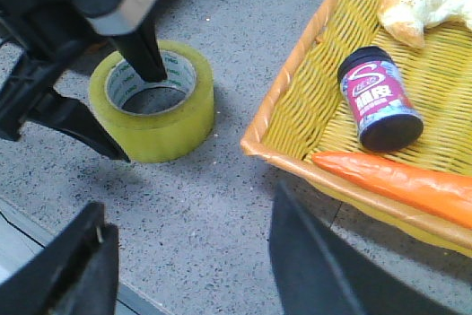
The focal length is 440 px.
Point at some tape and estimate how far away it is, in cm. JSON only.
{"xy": [163, 135], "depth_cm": 36.2}
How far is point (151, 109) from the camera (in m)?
0.432
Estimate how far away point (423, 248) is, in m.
0.319
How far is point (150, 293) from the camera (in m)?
0.316
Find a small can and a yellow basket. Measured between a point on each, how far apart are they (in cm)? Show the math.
Small can: pixel (388, 124), depth ≈ 33.5 cm
Yellow basket: pixel (303, 118), depth ≈ 36.1 cm
Offset in the image plane ≈ 5.7 cm
Depth offset = 36.1 − 33.5 = 2.6 cm
Distance = √(offset in the image plane² + depth offset²) = √(5.7² + 2.6²) = 6.3 cm
